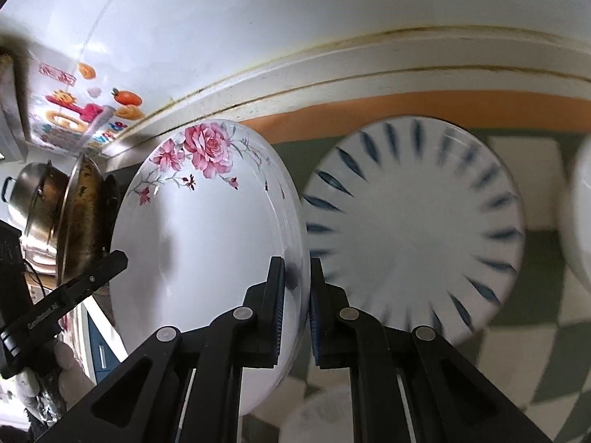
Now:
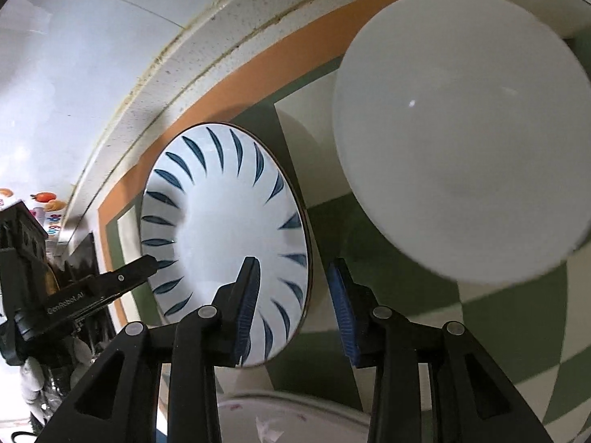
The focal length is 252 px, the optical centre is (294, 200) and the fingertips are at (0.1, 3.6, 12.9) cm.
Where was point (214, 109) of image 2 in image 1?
[429, 109]
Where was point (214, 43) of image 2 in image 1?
[454, 55]
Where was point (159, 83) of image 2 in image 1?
[378, 54]
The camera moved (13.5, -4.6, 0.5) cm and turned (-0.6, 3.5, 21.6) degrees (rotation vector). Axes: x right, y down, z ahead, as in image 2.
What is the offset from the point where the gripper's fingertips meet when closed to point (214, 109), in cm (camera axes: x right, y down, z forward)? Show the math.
In image 1: (429, 109)
Lens distortion: too large to triangulate
Depth by eye ≈ 18.8 cm
Right of the camera ≈ -6.5 cm
Down from the camera ≈ -7.4 cm
Offset = (right, down, depth) - fingertips = (-6.5, -7.4, 18.8) - (0.1, 3.6, 12.9) = (-6.6, -11.0, 5.9) cm
Between the fingers? no
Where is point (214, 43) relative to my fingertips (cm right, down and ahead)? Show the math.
In image 1: (454, 55)
Lens distortion: too large to triangulate
Depth by eye ≈ 16.8 cm
Right of the camera ≈ -6.5 cm
Down from the camera ≈ -12.8 cm
Offset = (right, down, depth) - fingertips = (-6.5, -12.8, 16.8) - (0.1, 3.6, 12.9) = (-6.6, -16.4, 3.9) cm
Between the fingers? no
